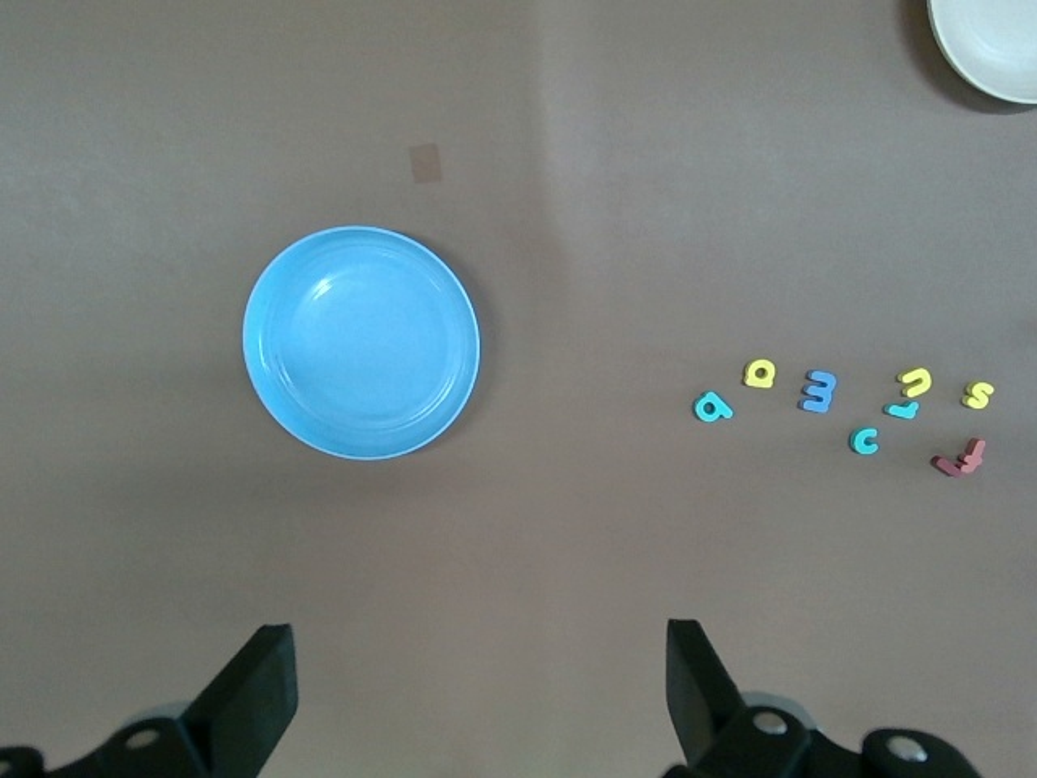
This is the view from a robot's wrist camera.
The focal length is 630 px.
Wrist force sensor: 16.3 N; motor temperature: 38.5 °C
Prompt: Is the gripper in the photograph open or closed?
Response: The gripper is open.

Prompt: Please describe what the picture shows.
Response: The picture shows a blue plate, part of a white dish and several small, colourful letter- or number-shaped pieces on a greyish-brown surface, with two black gripper fingers at the bottom edge.

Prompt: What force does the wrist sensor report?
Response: The wrist sensor reports a force of 16.3 N.

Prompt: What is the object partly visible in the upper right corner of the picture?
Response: A white dish

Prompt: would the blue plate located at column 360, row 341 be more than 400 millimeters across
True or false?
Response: false

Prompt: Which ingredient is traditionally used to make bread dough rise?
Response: Yeast

